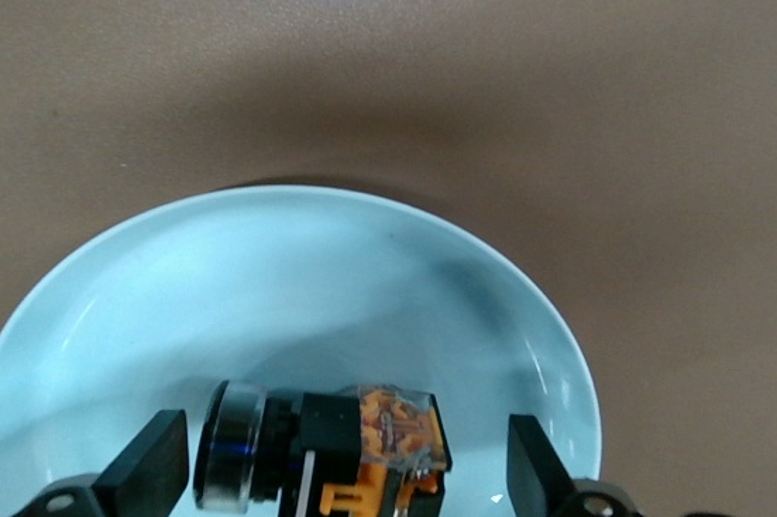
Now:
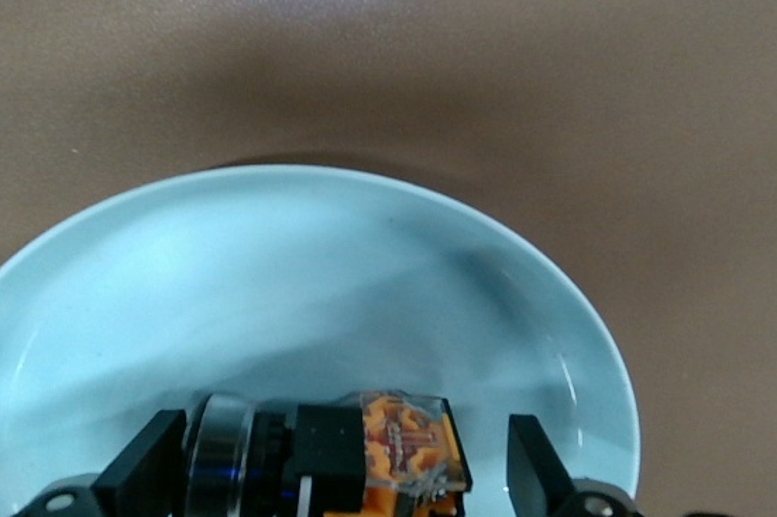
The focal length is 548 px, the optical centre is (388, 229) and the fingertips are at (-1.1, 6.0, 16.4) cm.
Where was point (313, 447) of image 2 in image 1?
[316, 428]
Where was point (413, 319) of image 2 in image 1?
[407, 322]
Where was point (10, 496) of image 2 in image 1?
[45, 463]
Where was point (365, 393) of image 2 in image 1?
[363, 386]
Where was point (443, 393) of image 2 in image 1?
[431, 389]
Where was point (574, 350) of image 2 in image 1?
[547, 355]
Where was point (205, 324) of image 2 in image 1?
[226, 319]
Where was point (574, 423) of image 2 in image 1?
[546, 416]
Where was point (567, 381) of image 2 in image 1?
[541, 381]
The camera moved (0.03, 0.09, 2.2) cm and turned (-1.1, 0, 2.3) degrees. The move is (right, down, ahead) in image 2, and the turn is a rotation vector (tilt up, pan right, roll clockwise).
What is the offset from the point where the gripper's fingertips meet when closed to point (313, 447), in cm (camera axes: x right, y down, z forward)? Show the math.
Match in image 1: (316, 428)
Lens distortion: small
With the camera's turn undone = (316, 428) rotated by (1.1, 0, -2.3) degrees = (324, 419)
Parallax in y = 419 - 447 = -28 px
Pixels from centre = 419 - 229 = 190 px
Depth = (focal length * move down - pixels from centre * move ahead) / parallax = (548 * 0.09 - 190 * 2.2) / (-28) = (49.32 - 418) / (-28) = -368.68 / (-28) = 13.2 cm
Right of the camera = (x - centre x) * depth / focal length = (313 - 388) * 13.2 / 548 = -1.8 cm
Down from the camera = (y - centre y) * depth / focal length = (447 - 229) * 13.2 / 548 = 5.3 cm
Offset = (right, down, depth) - fingertips = (-1.8, 5.3, 13.2) - (-1.1, 6.0, 16.4) = (-0.7, -0.7, -3.2) cm
Between the fingers? maybe
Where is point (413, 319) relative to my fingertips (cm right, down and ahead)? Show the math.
Match in image 1: (407, 322)
Lens distortion: small
With the camera's turn undone = (407, 322) rotated by (1.1, 0, -2.3) degrees = (410, 310)
Parallax in y = 310 - 319 = -9 px, too small to triangulate
Estimated depth ≈ 14.8 cm
Right of the camera = (x - centre x) * depth / focal length = (413 - 388) * 14.8 / 548 = 0.7 cm
Down from the camera = (y - centre y) * depth / focal length = (319 - 229) * 14.8 / 548 = 2.4 cm
Offset = (right, down, depth) - fingertips = (0.7, 2.4, 14.8) - (-1.1, 6.0, 16.4) = (1.8, -3.6, -1.6) cm
Between the fingers? no
